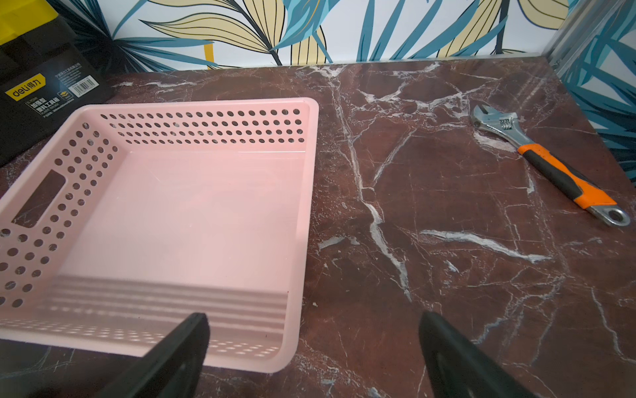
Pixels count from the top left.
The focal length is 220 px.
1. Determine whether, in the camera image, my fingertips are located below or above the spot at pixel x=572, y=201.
Below
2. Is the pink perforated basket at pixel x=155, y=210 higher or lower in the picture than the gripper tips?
Higher
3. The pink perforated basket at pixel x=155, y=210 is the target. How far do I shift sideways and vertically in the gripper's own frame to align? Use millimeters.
left 222, down 70
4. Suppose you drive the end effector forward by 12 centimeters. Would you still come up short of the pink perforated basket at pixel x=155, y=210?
Yes
